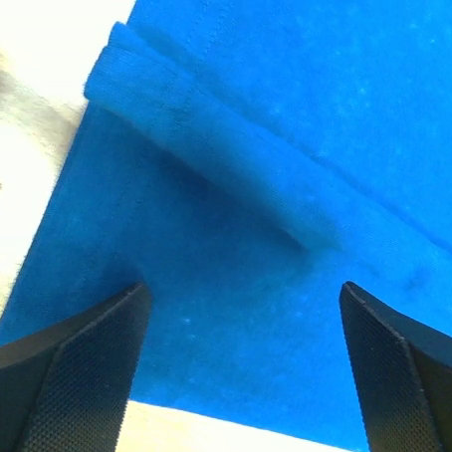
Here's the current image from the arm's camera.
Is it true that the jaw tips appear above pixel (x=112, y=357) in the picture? Yes.
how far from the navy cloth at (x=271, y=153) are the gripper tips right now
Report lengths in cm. I estimate 5.3 cm.
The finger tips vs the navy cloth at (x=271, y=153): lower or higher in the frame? The finger tips are lower in the frame.
